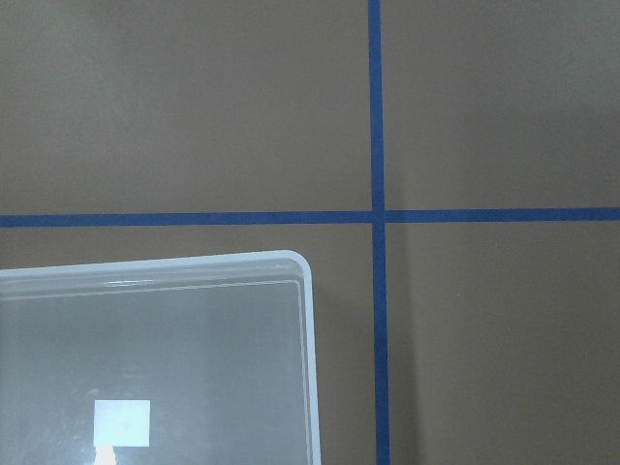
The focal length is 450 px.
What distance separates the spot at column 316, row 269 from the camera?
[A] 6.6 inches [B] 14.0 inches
[B]
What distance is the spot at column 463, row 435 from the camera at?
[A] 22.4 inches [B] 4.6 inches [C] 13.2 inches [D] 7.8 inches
[C]
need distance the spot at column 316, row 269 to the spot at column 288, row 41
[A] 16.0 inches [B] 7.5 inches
[B]
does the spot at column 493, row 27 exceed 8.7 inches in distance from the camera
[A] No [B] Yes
[B]
